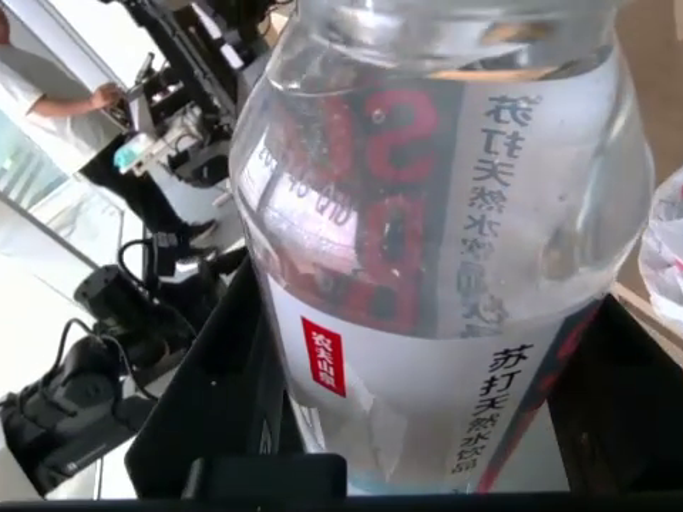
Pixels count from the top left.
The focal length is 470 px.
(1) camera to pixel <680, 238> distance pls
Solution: 504 millimetres
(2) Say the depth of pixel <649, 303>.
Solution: 554 millimetres
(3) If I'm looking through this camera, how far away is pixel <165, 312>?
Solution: 571 millimetres
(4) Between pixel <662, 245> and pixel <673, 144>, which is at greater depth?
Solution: pixel <673, 144>
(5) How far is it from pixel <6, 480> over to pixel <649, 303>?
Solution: 802 millimetres
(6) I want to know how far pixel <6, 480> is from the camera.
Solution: 560 millimetres
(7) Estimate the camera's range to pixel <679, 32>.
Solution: 807 millimetres
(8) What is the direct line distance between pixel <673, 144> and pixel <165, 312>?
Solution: 773 millimetres
